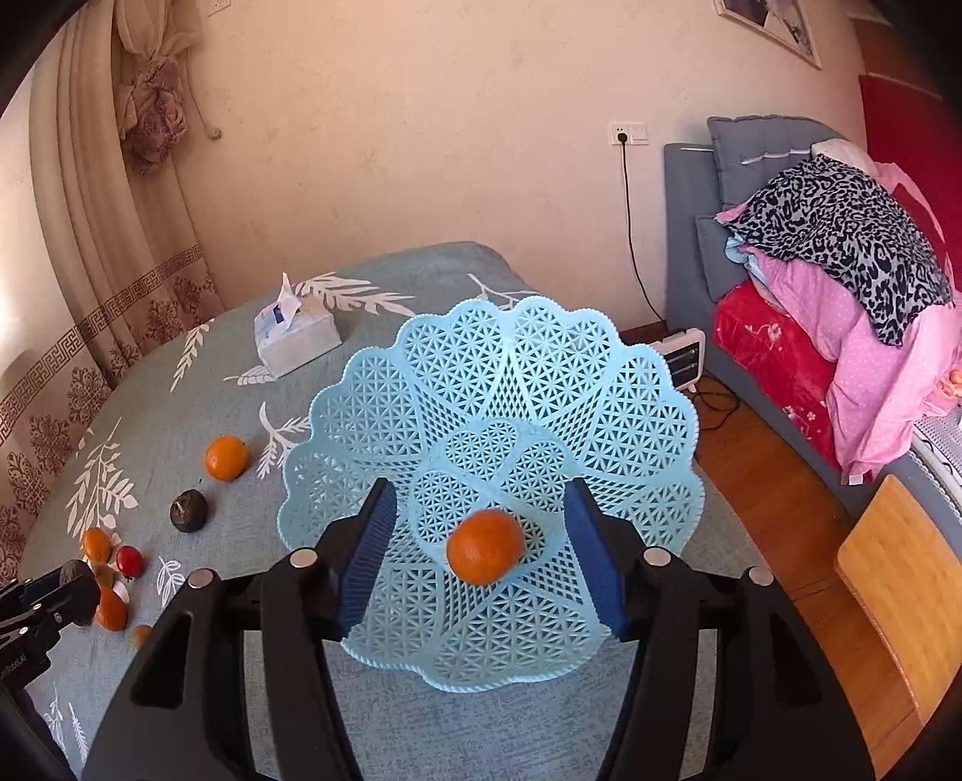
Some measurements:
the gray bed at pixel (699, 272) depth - 46.4 inches.
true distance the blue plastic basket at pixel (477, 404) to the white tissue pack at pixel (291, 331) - 9.4 inches.
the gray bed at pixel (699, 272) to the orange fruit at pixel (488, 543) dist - 56.4 inches.
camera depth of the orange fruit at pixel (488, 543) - 6.0 inches.
